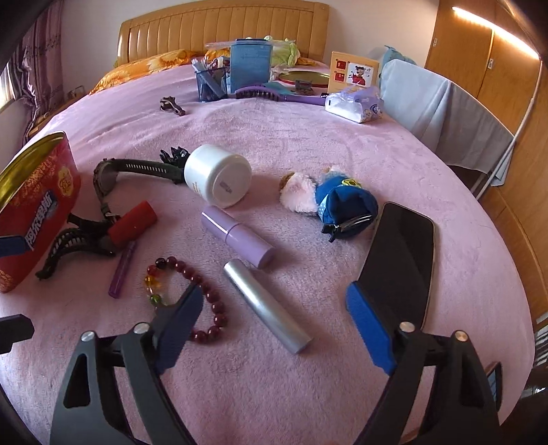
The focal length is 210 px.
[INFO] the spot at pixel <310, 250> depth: 7.1 inches
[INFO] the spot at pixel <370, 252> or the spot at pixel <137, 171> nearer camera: the spot at pixel <370, 252>
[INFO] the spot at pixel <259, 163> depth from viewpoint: 10.6 inches
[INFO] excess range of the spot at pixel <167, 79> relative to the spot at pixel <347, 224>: 19.1 inches
